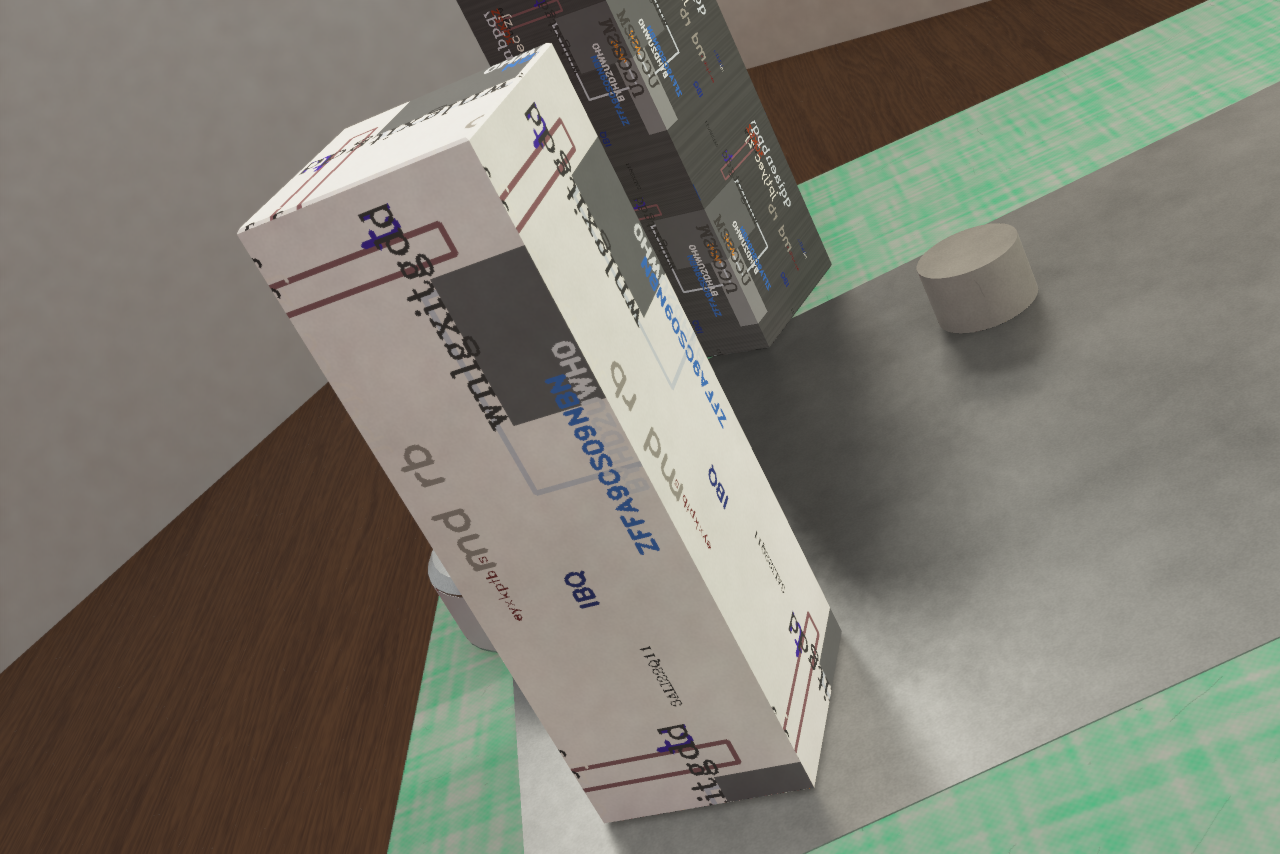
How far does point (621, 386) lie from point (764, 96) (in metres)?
3.631

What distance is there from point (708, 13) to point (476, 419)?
13.37 inches

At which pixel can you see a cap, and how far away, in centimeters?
(978, 278), 57.1 centimeters

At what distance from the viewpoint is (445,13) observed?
151.02 inches

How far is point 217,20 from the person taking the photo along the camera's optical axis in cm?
331.3

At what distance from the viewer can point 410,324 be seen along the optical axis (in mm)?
351

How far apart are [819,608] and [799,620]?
19 mm

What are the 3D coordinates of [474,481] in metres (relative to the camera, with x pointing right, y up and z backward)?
(-0.041, -0.014, -0.372)

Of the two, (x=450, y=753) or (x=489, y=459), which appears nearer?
(x=489, y=459)

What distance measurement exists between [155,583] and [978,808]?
107.12 inches

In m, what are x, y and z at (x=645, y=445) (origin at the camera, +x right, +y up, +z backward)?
(0.001, -0.005, -0.362)

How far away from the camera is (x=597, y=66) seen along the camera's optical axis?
0.609 m

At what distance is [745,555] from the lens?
1.317ft

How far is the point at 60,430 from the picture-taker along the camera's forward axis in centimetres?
297.1

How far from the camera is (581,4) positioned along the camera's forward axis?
1.952 ft

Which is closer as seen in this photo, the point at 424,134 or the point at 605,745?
the point at 424,134

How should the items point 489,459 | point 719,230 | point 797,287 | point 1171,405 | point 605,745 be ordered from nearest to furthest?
point 489,459 < point 605,745 < point 1171,405 < point 719,230 < point 797,287

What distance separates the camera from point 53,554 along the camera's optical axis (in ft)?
9.653
